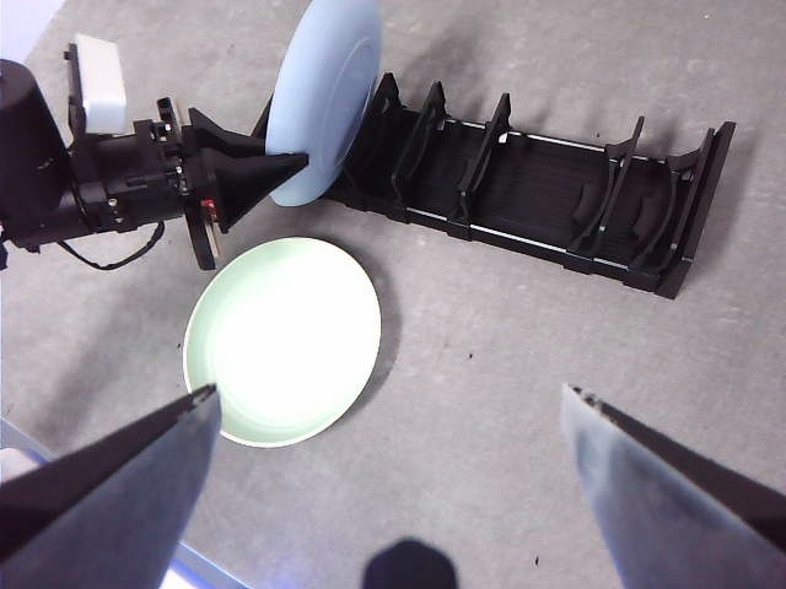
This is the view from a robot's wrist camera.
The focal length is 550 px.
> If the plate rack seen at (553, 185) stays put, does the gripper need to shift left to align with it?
no
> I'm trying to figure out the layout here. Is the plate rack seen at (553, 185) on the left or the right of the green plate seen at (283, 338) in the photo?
right
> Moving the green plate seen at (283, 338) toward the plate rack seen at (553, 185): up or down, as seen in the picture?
up
